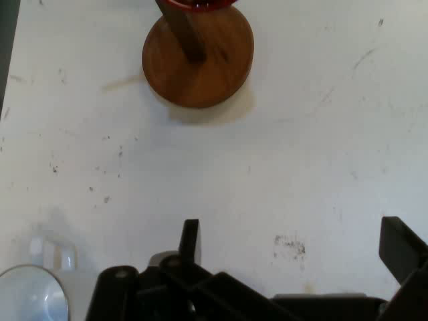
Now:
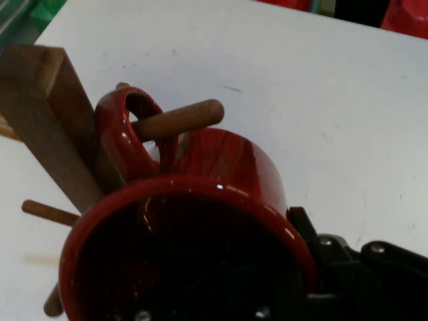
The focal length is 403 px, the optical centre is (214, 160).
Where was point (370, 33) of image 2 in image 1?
out of view
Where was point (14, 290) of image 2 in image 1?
[105, 103]
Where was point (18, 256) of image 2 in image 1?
[97, 82]
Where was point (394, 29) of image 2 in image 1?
out of view
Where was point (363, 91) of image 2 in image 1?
out of view
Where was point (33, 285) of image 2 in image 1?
[117, 95]
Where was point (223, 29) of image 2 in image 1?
out of view
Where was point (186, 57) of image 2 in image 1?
out of view
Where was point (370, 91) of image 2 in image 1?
out of view
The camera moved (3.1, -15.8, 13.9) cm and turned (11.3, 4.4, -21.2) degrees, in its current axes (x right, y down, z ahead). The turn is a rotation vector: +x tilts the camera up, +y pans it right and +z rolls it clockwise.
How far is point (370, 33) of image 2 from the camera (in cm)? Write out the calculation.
Same point in image 1: out of view, so can't triangulate
Depth by eye ≈ 57.9 cm
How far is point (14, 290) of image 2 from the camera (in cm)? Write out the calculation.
Same point in image 1: (105, 103)
Lens distortion: small
Without the rotation = (105, 103) rotated by (-11.3, -4.4, 21.2) degrees = (88, 139)
Shift in y = 139 - 290 = -151 px
Pixels from centre = 139 - 160 = -21 px
Depth = (focal length * move down - pixels from centre * move ahead) / shift = (403 * (-15.8) - (-21) * 13.9) / (-151) = (-6367.4 - (-291.9)) / (-151) = -6075.5 / (-151) = 40.2 cm
